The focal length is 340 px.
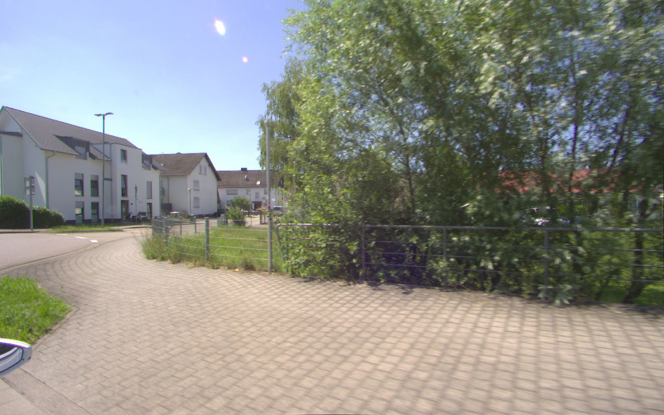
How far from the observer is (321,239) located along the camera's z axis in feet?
21.5

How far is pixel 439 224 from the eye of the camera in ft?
21.8

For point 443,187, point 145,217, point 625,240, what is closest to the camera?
point 625,240

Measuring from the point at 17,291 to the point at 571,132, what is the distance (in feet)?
30.0

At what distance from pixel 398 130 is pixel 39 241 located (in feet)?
57.3

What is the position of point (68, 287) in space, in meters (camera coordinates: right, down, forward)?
(-4.83, 1.30, 6.21)

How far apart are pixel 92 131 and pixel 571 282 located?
51.4 m

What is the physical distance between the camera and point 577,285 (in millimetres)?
4969

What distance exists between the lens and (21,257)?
1024 cm

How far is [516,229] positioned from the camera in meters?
5.12

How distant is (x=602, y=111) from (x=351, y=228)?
15.8 ft

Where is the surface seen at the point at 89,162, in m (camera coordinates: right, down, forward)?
(-25.79, -5.24, 36.03)

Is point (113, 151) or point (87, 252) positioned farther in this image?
point (113, 151)

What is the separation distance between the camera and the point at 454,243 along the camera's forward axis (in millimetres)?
6068

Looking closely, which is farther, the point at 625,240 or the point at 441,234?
the point at 441,234

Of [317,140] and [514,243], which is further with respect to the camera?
[317,140]

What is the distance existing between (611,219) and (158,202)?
51.1m

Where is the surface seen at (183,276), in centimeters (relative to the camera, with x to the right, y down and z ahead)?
(-303, 123, 693)

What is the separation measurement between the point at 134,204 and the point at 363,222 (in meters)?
41.7

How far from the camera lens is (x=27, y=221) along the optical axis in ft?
88.9

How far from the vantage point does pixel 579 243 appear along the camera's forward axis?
5725 millimetres

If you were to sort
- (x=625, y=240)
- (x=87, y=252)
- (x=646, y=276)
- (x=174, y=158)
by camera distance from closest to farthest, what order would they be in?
(x=625, y=240)
(x=646, y=276)
(x=87, y=252)
(x=174, y=158)

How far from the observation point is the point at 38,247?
42.7 feet
